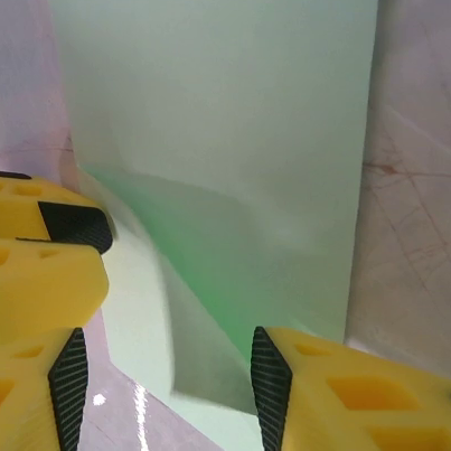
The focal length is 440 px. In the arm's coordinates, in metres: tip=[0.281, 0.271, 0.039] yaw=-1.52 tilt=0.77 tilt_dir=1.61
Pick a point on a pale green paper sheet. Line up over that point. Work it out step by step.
Pale green paper sheet: pixel (215, 31)
Going straight down, the gripper lands at: (248, 285)
Gap right in the image ≈ -0.012 m
Gap up in the image ≈ 0.061 m
Image right, in the arm's axes = (cos(yaw), sin(yaw)) = (cos(-1.52), sin(-1.52)) = (0.051, -0.999)
Image up, in the arm's axes = (-sin(yaw), cos(yaw)) = (0.999, 0.051)
Move = gap right × image right + gap up × image up = -0.012 × (0.051, -0.999) + 0.061 × (0.999, 0.051) = (0.060, 0.015) m
Target = tip + move = (0.281, 0.271) + (0.060, 0.015) = (0.341, 0.286) m
Length of the move = √(0.060² + 0.015²) = 0.062 m
Lined up before the move (within 0.02 m)? 0.062 ≥ 0.02, so no
